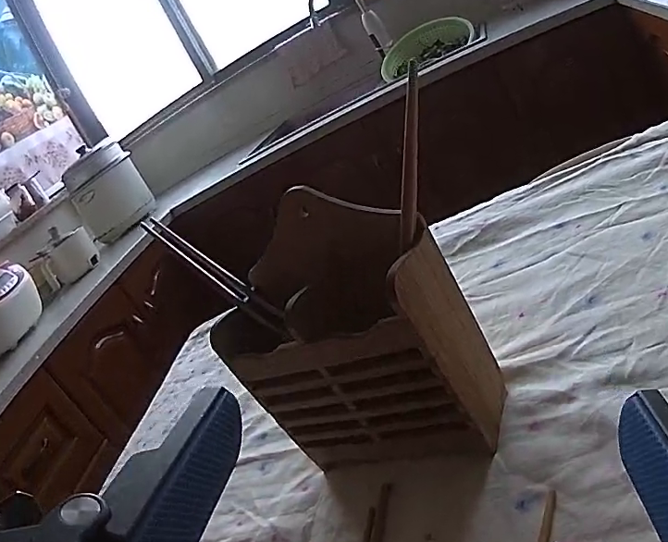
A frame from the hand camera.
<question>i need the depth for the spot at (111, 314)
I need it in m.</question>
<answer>~1.407 metres</answer>
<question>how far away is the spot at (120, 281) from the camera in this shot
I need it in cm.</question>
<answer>~147.5 centimetres</answer>
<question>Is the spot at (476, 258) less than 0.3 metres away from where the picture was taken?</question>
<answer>no</answer>
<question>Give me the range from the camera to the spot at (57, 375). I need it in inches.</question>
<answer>~47.0 inches</answer>
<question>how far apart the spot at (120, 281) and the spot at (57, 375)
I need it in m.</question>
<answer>~0.357 metres</answer>
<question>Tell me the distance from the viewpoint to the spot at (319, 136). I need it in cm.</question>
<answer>~149.9 centimetres</answer>
